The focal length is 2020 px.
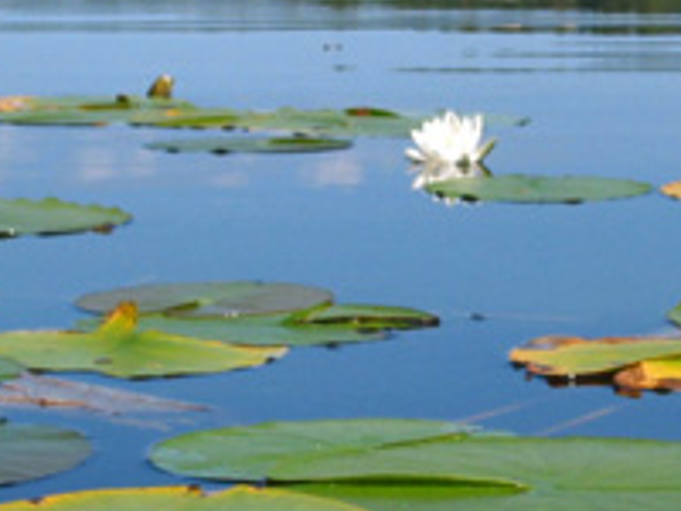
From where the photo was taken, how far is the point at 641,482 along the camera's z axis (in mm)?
3252

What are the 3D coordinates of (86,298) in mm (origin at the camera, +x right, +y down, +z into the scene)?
(-627, 106, 5049)

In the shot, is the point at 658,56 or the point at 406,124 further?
the point at 658,56

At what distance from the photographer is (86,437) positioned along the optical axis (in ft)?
12.4

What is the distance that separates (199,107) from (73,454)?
644 centimetres

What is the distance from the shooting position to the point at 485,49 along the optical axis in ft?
45.0

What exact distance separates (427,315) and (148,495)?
172 centimetres

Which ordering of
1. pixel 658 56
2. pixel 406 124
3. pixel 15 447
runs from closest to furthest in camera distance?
pixel 15 447
pixel 406 124
pixel 658 56

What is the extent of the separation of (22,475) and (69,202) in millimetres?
3179

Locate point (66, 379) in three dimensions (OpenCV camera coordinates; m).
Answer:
(-0.56, 0.25, 4.16)

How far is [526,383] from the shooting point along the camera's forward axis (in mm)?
4218

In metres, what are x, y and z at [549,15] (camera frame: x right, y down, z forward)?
(1.82, -2.08, 17.49)

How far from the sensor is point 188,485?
11.0 ft

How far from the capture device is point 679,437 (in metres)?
3.79

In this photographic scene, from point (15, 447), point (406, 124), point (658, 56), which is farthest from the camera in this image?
point (658, 56)

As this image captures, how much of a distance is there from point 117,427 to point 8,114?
18.5ft

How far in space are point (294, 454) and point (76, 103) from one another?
6386mm

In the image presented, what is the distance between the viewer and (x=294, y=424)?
366 centimetres

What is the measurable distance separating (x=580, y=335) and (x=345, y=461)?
1498 millimetres

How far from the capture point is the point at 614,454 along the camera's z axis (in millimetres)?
3422

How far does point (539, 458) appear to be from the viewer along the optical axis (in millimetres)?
3399

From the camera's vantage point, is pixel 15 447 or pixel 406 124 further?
pixel 406 124
